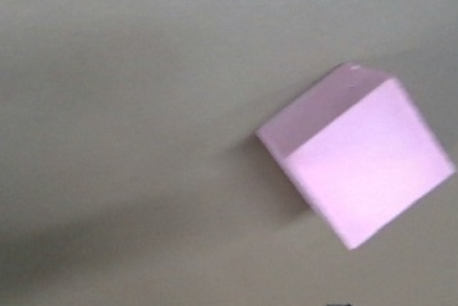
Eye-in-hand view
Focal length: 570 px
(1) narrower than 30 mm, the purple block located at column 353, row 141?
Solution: No.
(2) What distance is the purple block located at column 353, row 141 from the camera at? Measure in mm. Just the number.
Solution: 267
